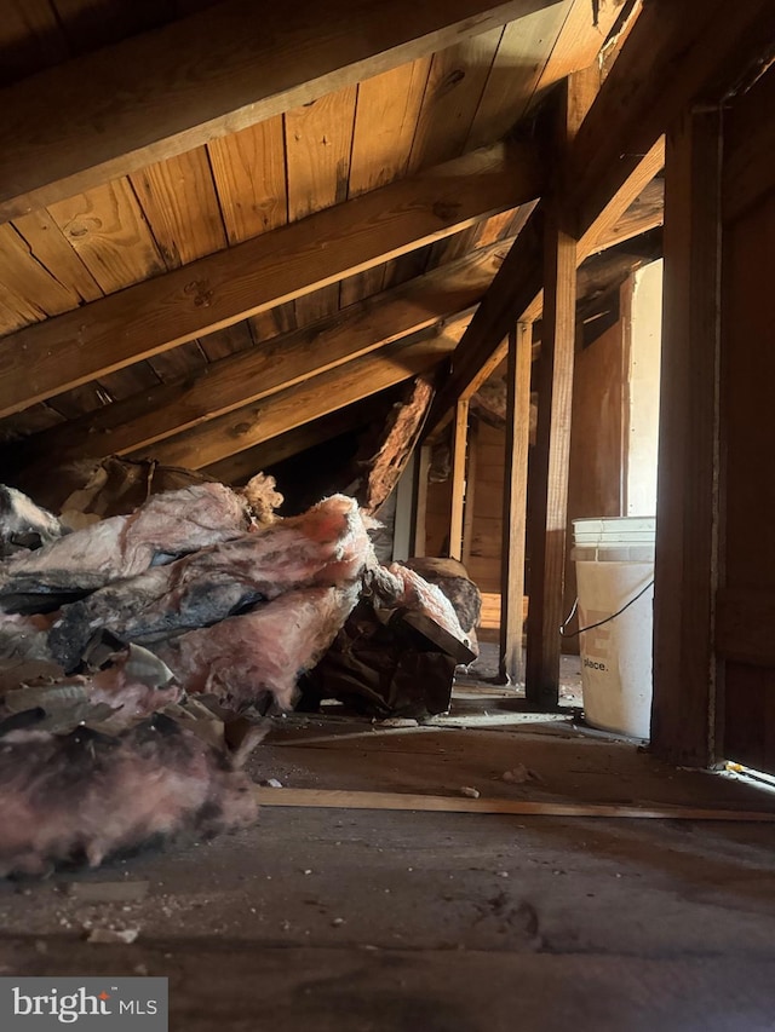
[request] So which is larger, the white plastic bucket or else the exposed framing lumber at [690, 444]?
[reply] the exposed framing lumber
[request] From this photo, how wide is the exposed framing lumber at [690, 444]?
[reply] approximately 0.07 m
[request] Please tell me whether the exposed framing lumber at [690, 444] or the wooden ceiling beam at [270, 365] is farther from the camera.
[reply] the wooden ceiling beam
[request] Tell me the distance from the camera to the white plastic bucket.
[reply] approximately 1.35 m
